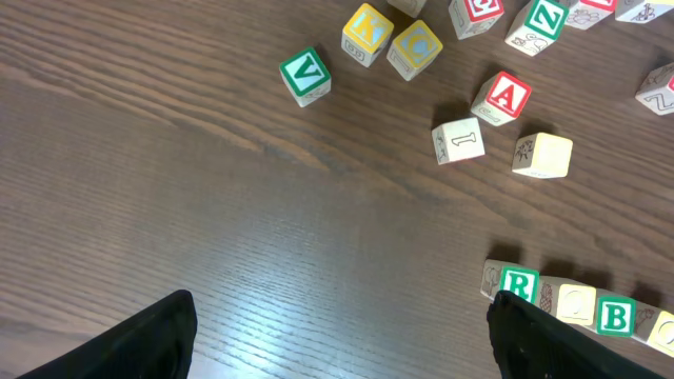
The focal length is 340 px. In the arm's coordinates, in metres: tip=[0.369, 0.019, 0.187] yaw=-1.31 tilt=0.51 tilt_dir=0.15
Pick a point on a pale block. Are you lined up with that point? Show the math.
Pale block: at (457, 136)
Where the gripper would land: (324, 241)
Error right in the picture ≈ 0.102 m
Error up in the picture ≈ 0.084 m
Picture right, in the arm's axes = (cos(yaw), sin(yaw)) = (cos(-1.31), sin(-1.31)) = (0.258, -0.966)
Picture up, in the arm's axes = (-sin(yaw), cos(yaw)) = (0.966, 0.258)
Move = error right × picture right + error up × picture up = 0.102 × (0.258, -0.966) + 0.084 × (0.966, 0.258) = (0.107, -0.077) m
Target = tip + move = (0.369, 0.019) + (0.107, -0.077) = (0.476, -0.058) m
Length of the move = √(0.107² + (-0.077)²) = 0.132 m
Lined up (within 0.02 m)? 0.132 ≥ 0.02, so no
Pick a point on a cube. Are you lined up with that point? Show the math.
Cube: at (305, 74)
Where the gripper would land: (324, 241)
Error right in the picture ≈ -0.016 m
Error up in the picture ≈ 0.131 m
Picture right, in the arm's axes = (cos(yaw), sin(yaw)) = (cos(-1.31), sin(-1.31)) = (0.258, -0.966)
Picture up, in the arm's axes = (-sin(yaw), cos(yaw)) = (0.966, 0.258)
Move = error right × picture right + error up × picture up = -0.016 × (0.258, -0.966) + 0.131 × (0.966, 0.258) = (0.122, 0.049) m
Target = tip + move = (0.369, 0.019) + (0.122, 0.049) = (0.491, 0.068) m
Length of the move = √(0.122² + 0.049²) = 0.131 m
Lined up (within 0.02 m)? 0.131 ≥ 0.02, so no
